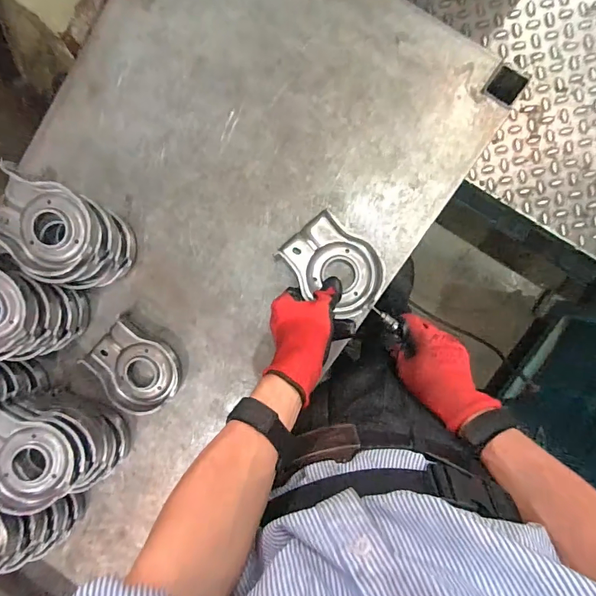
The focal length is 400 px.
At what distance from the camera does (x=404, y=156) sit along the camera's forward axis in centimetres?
49.8

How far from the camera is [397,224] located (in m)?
0.50

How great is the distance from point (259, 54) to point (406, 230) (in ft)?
0.93

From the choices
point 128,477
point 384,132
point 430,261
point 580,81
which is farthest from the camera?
point 430,261

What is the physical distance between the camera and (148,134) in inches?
20.82

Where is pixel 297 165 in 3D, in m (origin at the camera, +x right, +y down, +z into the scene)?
(0.000, -0.170, 0.520)

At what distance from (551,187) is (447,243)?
0.35 meters

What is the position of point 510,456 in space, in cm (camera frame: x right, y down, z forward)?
(20.0, 15.0, 37.8)

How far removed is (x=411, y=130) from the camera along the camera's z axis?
493 millimetres

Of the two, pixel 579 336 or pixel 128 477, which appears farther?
pixel 579 336

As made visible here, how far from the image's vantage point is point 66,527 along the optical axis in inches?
21.32

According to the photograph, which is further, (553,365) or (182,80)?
(553,365)

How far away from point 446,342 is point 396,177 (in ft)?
0.69

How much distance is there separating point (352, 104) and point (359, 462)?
1.348 ft

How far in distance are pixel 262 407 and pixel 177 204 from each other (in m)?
0.31

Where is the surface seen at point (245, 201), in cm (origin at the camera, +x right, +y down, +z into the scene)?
(-6.8, -12.6, 52.5)

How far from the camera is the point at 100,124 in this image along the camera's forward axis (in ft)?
1.76

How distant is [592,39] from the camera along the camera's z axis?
861mm

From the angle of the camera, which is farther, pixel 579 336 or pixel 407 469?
pixel 579 336

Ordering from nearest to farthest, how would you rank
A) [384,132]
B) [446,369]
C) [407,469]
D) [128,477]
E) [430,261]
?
[407,469] < [446,369] < [384,132] < [128,477] < [430,261]

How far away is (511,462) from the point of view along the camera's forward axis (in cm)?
37.4

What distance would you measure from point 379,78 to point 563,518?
48.8 cm

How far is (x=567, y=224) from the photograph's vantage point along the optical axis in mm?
895
